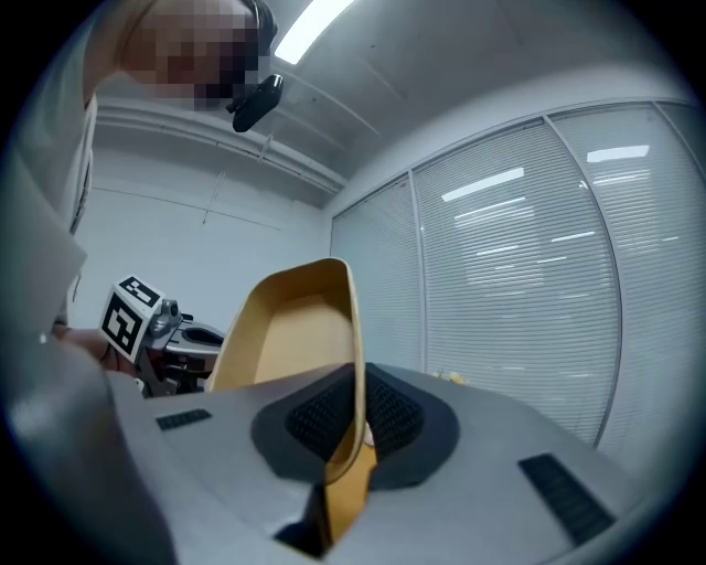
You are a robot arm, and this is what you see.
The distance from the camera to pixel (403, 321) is 3.7 feet.
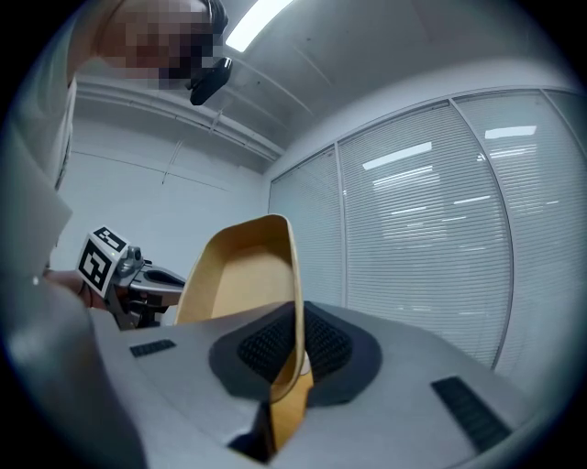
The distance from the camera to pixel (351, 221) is 3.4 feet.
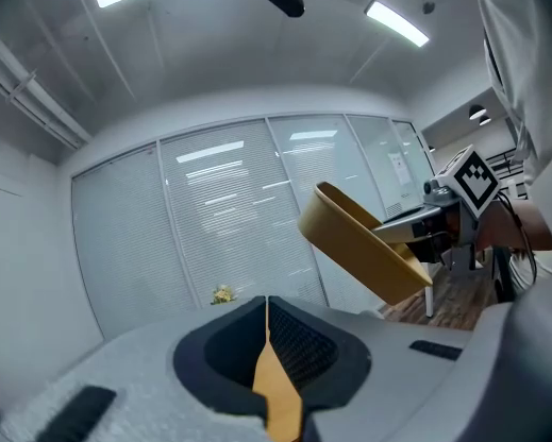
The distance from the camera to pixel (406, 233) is 0.6 feet.
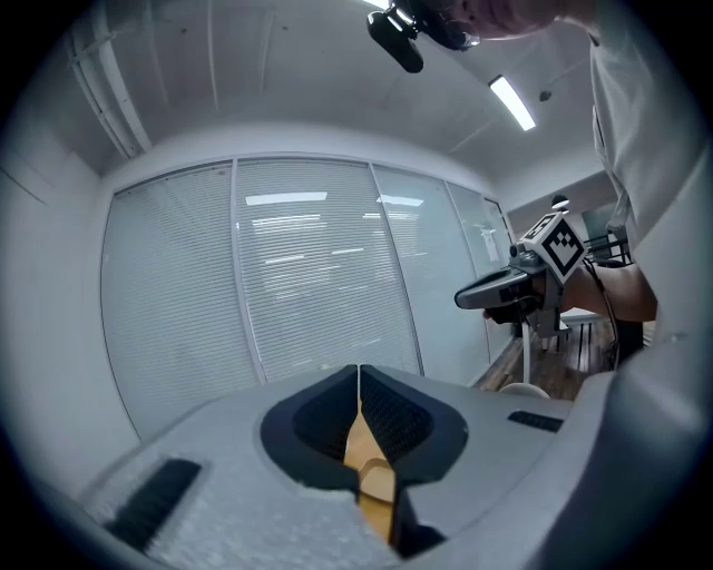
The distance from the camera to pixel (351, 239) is 3.8 feet.
